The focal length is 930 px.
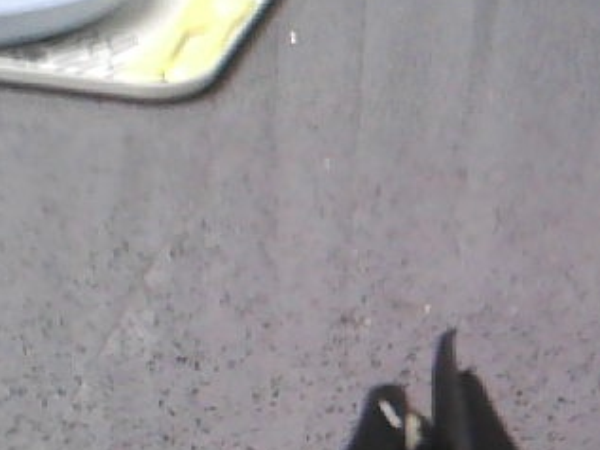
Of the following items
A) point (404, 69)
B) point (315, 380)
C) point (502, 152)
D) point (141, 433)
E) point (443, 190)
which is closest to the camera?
point (141, 433)

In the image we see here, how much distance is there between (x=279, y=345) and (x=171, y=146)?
160 mm

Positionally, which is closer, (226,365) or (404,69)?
(226,365)

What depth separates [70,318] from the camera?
1.183 feet

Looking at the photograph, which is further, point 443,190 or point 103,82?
point 103,82

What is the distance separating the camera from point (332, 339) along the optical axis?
1.155 feet

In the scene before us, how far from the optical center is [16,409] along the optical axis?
0.32 metres

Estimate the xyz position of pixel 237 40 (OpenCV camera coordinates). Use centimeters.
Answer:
(-3.8, -11.2, 57.2)

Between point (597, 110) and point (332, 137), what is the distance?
163 millimetres

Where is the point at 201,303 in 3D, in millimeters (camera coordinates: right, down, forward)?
(-37, 30, 368)

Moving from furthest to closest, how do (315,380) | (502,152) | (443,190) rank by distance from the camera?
(502,152) > (443,190) > (315,380)

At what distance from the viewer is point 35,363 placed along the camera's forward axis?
1.114 feet

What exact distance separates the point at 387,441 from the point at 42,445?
0.23m

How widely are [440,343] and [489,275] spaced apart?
56 mm

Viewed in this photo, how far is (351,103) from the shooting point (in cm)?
52.4

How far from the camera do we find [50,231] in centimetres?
40.7

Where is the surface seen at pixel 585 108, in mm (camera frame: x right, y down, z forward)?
(167, -68, 531)

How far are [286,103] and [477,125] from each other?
107mm

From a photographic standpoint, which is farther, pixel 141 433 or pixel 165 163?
pixel 165 163

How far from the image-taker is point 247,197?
0.43m

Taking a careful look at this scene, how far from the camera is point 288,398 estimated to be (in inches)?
12.83

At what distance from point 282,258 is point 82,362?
0.09m

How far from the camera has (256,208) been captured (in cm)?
42.7
